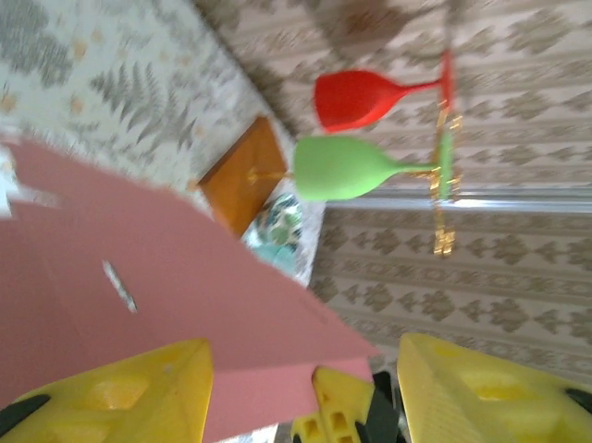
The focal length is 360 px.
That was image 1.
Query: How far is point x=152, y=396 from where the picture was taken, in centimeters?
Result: 6.4 cm
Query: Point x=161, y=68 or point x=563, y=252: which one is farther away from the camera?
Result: Point x=563, y=252
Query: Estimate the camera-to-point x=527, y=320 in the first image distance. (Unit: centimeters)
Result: 70.7 cm
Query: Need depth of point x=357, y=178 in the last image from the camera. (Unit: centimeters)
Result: 41.2 cm
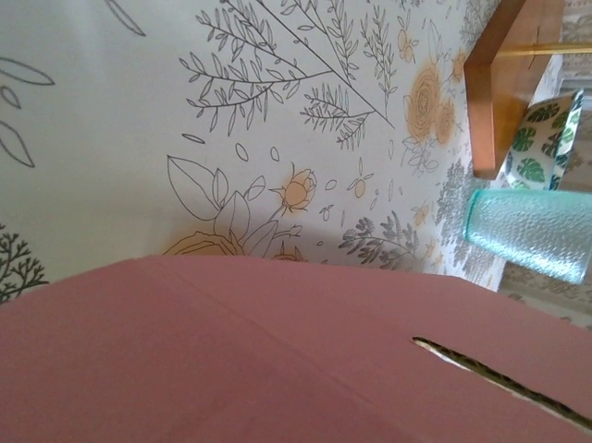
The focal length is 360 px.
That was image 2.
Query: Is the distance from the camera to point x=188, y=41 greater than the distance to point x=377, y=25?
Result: Nope
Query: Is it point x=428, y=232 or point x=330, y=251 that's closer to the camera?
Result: Point x=330, y=251
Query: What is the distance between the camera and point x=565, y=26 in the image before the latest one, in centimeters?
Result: 43.7 cm
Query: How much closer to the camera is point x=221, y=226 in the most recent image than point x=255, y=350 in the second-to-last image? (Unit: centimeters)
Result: 6.9 cm
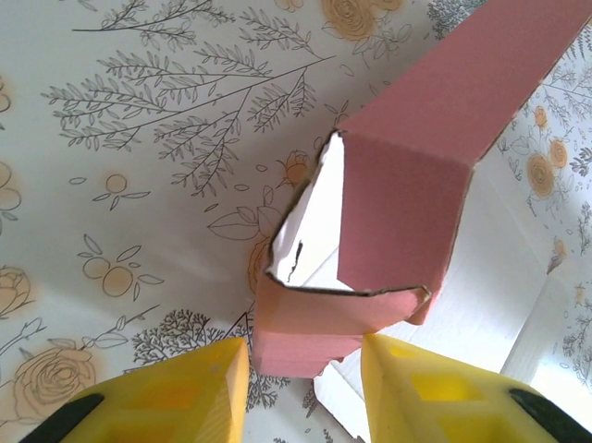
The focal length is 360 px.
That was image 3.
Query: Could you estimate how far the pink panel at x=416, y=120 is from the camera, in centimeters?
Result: 6.7 cm
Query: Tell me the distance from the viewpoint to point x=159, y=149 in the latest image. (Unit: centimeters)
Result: 16.7 cm
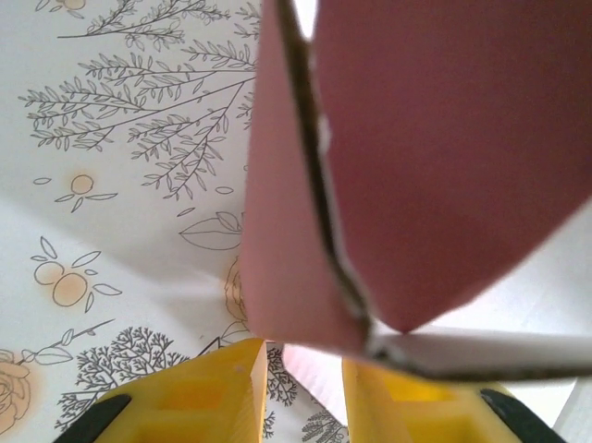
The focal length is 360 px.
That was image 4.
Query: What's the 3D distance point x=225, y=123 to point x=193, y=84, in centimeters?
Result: 2.4 cm
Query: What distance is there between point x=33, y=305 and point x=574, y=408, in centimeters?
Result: 24.4 cm
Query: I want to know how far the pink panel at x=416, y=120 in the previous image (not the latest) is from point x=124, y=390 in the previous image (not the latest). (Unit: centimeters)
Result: 7.4 cm
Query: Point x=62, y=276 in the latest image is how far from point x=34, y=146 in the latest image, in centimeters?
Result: 5.5 cm
